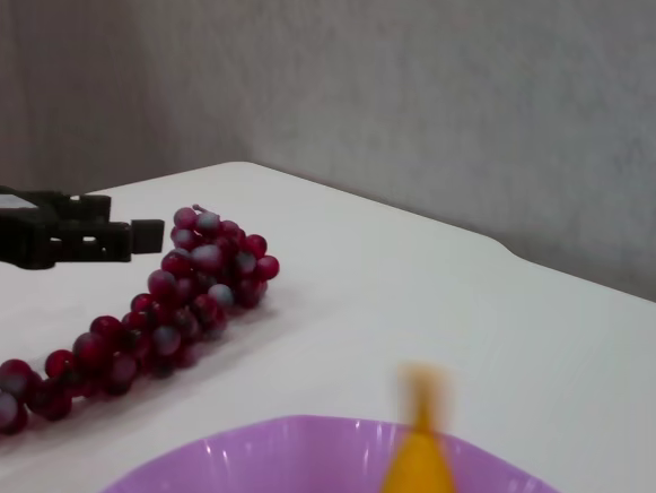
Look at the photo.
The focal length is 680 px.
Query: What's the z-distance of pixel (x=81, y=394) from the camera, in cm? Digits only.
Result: 44
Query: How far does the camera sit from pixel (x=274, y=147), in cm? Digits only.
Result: 90
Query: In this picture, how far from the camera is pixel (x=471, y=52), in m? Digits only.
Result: 0.65
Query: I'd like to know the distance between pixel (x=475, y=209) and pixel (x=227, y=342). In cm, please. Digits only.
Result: 31
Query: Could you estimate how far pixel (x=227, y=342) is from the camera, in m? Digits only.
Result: 0.52
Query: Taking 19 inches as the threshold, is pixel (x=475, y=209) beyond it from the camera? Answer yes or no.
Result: Yes
